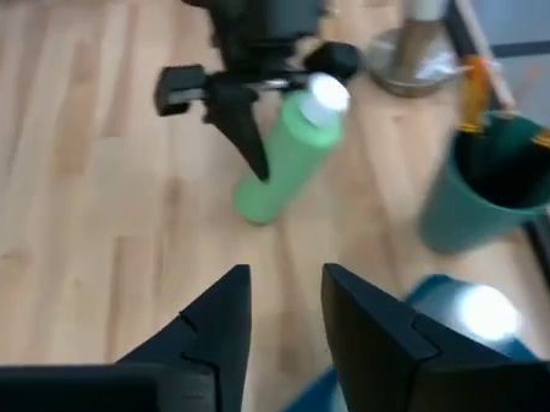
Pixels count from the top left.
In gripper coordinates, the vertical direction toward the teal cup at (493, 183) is down.
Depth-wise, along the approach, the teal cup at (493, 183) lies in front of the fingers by 0.221 m.
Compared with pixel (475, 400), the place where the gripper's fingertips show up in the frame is higher.
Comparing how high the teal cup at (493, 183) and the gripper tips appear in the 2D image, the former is higher.
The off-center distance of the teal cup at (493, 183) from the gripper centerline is 0.184 m to the right.
